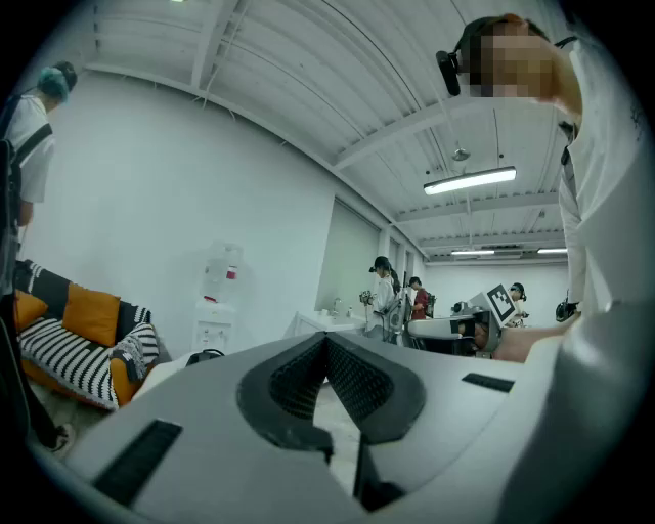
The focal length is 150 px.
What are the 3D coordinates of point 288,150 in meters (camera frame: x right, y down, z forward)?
(-0.483, -1.394, 1.737)

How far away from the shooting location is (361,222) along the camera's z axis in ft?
9.903

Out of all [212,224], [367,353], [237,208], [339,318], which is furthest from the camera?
[339,318]

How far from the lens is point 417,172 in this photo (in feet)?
6.463

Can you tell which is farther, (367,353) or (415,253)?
(415,253)

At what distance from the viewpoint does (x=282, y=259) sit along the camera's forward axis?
1.655 meters

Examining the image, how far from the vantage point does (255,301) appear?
1.426 meters

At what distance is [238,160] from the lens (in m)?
1.340

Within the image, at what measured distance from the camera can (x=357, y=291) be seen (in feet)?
9.091

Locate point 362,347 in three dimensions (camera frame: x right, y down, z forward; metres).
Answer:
(0.022, 0.053, 0.083)

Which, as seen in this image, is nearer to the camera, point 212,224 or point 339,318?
point 212,224

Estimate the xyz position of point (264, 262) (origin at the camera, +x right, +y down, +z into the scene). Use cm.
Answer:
(-62.3, 4.4, 151.7)

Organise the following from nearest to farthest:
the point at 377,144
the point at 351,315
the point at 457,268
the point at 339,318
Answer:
the point at 377,144 → the point at 339,318 → the point at 351,315 → the point at 457,268

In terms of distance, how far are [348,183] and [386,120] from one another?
108.0 cm

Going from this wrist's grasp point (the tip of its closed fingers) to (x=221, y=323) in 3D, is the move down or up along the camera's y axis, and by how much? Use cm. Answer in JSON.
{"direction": "down", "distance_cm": 42.6}

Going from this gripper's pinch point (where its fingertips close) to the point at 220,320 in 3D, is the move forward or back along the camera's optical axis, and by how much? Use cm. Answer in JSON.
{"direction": "forward", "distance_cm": 83.3}

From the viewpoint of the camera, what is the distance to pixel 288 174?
173.2cm

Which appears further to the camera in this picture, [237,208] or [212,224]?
[237,208]

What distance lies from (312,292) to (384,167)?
210.0 centimetres

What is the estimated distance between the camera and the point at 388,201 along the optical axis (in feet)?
9.476

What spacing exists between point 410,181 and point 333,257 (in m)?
1.811

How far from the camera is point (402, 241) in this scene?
3.980 metres

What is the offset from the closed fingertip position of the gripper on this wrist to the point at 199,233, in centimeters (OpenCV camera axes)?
(-111.0, -26.6, 100.8)

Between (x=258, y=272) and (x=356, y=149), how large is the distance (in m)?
1.869

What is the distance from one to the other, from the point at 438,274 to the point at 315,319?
5.025 m

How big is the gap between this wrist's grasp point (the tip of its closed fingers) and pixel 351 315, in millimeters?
2301

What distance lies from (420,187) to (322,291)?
7.787 ft
